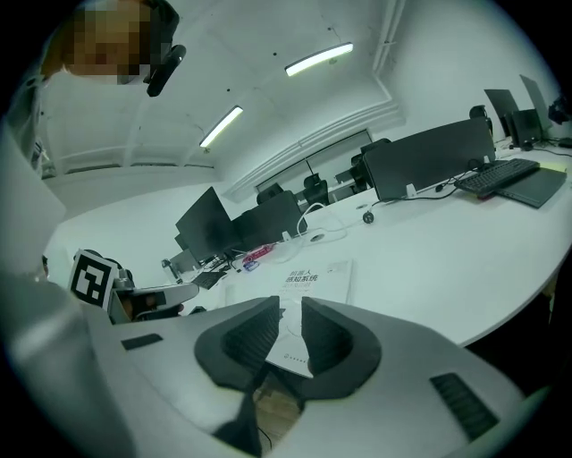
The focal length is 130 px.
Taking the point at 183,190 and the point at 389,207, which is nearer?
the point at 389,207

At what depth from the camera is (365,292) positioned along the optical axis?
21.4 centimetres

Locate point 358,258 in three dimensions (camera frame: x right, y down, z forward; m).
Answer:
(0.176, 0.075, 0.316)

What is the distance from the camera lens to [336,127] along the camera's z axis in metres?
2.476

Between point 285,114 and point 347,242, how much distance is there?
11.846 ft

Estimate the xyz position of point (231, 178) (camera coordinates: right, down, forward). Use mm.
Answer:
(-1770, -1545, 3807)

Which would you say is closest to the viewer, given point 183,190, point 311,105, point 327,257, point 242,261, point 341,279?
point 341,279

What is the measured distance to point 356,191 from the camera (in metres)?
2.713

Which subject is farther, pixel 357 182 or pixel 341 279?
pixel 357 182

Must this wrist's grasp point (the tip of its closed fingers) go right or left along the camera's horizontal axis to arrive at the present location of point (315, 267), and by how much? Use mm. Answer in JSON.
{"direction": "right", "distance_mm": 77}

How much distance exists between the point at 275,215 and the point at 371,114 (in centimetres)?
338.8

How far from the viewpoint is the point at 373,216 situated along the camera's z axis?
1.481ft

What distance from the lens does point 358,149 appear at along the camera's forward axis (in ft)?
9.779

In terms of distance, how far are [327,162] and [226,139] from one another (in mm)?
2852

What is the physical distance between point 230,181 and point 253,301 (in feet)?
14.513

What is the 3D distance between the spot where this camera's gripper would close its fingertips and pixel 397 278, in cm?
22.9

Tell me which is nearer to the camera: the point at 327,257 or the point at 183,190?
the point at 327,257

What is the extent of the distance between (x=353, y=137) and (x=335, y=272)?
153.88 inches

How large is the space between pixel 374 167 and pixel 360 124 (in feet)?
10.295

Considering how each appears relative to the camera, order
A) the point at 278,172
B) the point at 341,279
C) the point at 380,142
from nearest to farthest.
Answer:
the point at 341,279 < the point at 380,142 < the point at 278,172

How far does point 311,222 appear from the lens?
2.912 feet

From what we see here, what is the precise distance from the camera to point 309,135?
264.0 centimetres

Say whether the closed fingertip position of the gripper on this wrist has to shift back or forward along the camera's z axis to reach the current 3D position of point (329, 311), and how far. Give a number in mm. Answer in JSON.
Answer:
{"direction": "back", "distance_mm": 29}

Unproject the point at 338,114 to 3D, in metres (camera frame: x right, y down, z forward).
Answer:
(1.086, -2.544, 2.368)

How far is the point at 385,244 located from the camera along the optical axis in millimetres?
309

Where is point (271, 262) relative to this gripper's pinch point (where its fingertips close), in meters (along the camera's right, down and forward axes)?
(-0.069, 0.090, 0.460)

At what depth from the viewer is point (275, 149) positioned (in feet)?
10.171
